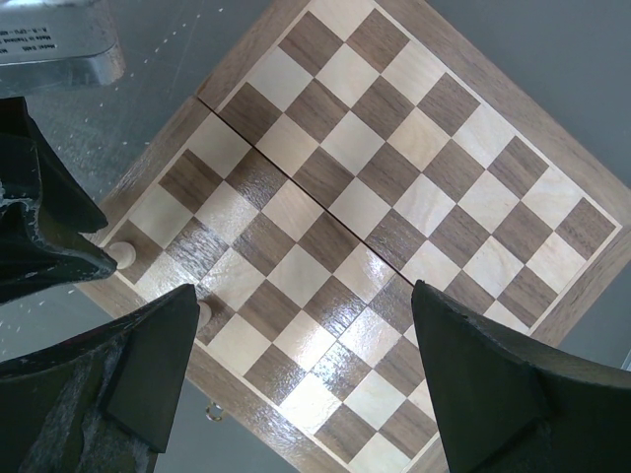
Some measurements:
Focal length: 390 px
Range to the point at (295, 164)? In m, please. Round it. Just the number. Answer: 0.25
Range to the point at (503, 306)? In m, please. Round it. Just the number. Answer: 0.25
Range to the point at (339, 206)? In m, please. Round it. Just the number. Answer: 0.25
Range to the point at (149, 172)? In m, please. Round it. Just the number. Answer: 0.25
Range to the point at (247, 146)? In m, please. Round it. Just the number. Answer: 0.25
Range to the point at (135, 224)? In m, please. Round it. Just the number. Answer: 0.25
